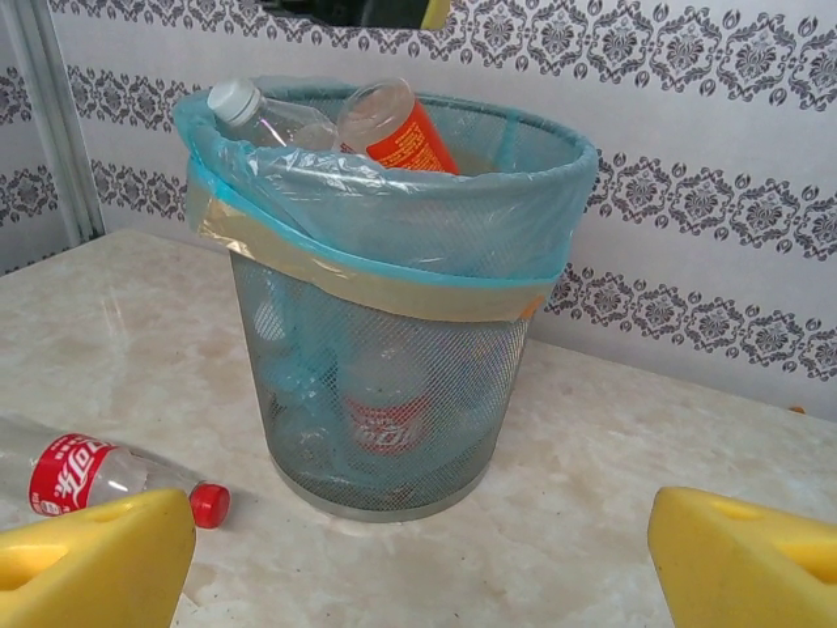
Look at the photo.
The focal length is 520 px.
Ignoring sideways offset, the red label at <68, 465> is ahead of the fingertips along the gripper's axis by 207 millimeters.
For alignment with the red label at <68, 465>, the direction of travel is left.
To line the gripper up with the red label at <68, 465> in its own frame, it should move 243 millimeters to the left and 173 millimeters down.
